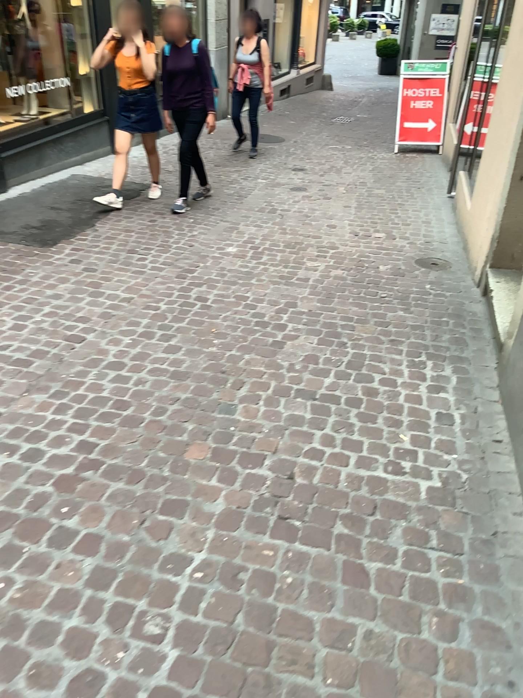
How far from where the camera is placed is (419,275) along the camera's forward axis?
13.3 feet

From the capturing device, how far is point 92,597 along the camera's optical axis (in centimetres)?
169

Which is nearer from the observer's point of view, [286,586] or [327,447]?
[286,586]

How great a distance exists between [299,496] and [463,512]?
0.57m

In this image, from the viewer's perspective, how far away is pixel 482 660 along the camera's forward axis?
1.55 m

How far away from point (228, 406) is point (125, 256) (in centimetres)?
202

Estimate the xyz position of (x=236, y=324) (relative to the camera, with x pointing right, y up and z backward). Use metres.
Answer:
(-0.13, 0.10, -3.31)

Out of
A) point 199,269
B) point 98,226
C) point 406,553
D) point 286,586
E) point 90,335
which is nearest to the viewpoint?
point 286,586

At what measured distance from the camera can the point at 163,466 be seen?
2229 millimetres

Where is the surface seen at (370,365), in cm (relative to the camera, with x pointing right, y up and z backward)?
(56, -12, -293)

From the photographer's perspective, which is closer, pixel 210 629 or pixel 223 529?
pixel 210 629

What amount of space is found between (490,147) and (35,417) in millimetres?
3403

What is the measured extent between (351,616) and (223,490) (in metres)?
0.65

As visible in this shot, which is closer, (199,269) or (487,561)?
(487,561)

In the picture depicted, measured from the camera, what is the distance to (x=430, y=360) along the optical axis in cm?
298

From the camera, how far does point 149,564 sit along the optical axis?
181cm

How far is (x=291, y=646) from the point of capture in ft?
5.15

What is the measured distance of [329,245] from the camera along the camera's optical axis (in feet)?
15.0

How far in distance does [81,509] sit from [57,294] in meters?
1.93

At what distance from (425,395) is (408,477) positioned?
60 cm

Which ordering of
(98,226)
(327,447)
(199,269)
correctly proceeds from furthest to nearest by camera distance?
(98,226) → (199,269) → (327,447)

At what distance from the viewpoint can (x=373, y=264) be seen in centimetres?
425

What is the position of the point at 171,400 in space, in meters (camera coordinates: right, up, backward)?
(-0.40, -0.27, -2.62)
